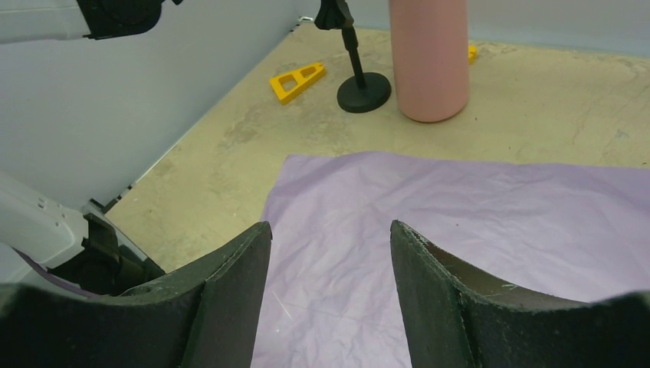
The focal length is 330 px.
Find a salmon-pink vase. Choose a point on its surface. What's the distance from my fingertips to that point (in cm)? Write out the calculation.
Where the fingertips would meet: pixel (326, 247), depth ~ 14.8 cm
Salmon-pink vase: pixel (427, 21), depth ~ 44.1 cm
Ahead = object depth - fingertip depth = 44.1 - 14.8 = 29.3 cm
Right of the fingertips ~ 13.0 cm
Down from the fingertips ~ -25.0 cm
Distance = sqrt(ahead**2 + right**2 + down**2) = sqrt(29.3**2 + 13.0**2 + (-25.0)**2) = 40.7 cm
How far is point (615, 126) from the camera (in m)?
0.481
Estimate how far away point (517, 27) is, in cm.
64.3
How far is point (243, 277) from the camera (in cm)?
10.5
